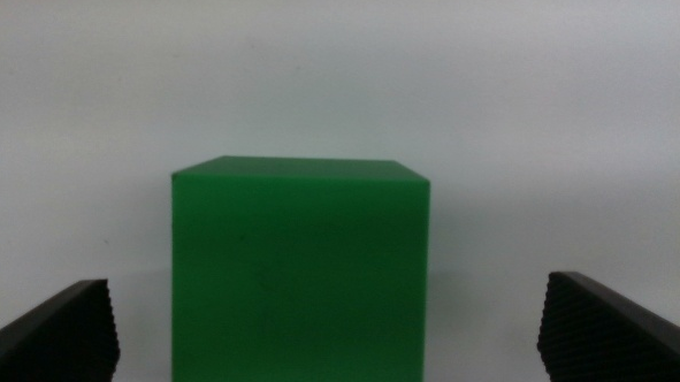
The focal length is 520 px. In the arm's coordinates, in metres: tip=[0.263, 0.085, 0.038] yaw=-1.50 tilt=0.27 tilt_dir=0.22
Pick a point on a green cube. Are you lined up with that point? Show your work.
Green cube: at (299, 268)
Going straight down, the gripper lands at: (340, 312)
Error right in the picture ≈ -0.008 m
Error up in the picture ≈ 0.013 m
Picture right, in the arm's axes = (cos(yaw), sin(yaw)) = (cos(-1.50), sin(-1.50)) = (0.071, -0.997)
Picture up, in the arm's axes = (-sin(yaw), cos(yaw)) = (0.997, 0.071)
Move = error right * picture right + error up * picture up = -0.008 * (0.071, -0.997) + 0.013 * (0.997, 0.071) = (0.012, 0.009) m
Goal = tip + move = (0.263, 0.085) + (0.012, 0.009) = (0.275, 0.094) m
Length of the move = sqrt(0.012^2 + 0.009^2) = 0.015 m
Lined up (within 0.02 m)? 0.015 < 0.02, so yes
